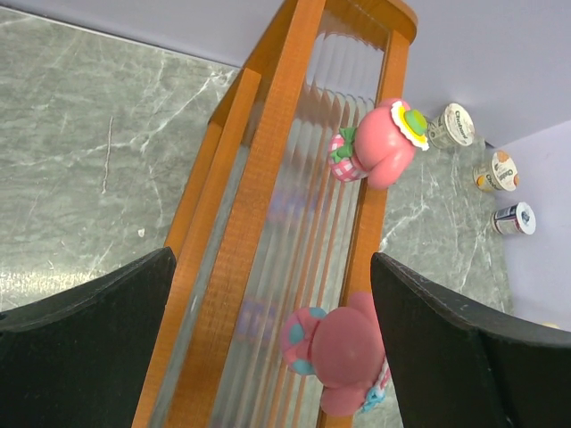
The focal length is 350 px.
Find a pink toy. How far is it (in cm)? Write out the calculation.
Position in the image: (376, 151)
Opposite edges: (343, 180), (411, 110)
Apparent span = √((411 - 343)² + (180 - 110)²) = 98 px
Physical span ≈ 6.2 cm
Distance from the camera = focal length × physical span / apparent span = 350 × 6.2 / 98 = 22.1 cm
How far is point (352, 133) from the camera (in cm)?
23.0
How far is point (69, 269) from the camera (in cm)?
39.9
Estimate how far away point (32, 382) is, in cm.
6.7
